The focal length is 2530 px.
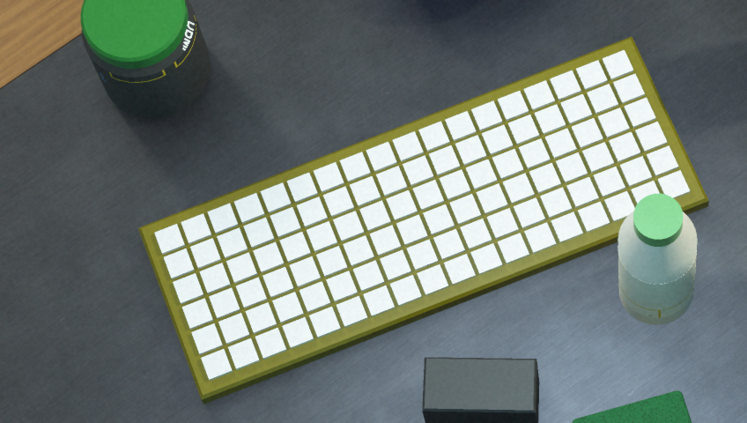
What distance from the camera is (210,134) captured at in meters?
1.732

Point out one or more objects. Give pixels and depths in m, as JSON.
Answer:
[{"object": "keyboard", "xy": [417, 218], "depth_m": 1.676}, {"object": "block", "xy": [480, 390], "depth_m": 1.594}]

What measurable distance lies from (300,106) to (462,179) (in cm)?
13.0

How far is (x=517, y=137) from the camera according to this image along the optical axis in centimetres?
169.1

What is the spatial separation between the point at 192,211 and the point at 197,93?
0.289 ft

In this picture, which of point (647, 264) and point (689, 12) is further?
point (689, 12)

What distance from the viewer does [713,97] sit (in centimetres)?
170.6

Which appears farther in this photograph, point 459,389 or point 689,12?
point 689,12

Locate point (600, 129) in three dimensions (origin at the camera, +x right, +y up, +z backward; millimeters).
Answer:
(152, 55, -1690)

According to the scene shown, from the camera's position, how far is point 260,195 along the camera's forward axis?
1.697m

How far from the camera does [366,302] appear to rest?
1.662m

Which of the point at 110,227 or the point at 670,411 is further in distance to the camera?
the point at 110,227

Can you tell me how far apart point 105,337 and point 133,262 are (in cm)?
5.6

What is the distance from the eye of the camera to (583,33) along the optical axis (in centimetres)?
173.2

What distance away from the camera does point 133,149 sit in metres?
1.733

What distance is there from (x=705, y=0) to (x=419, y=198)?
0.801ft

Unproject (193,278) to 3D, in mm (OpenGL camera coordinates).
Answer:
(-119, -45, -1676)

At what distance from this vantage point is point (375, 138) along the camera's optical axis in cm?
170.3
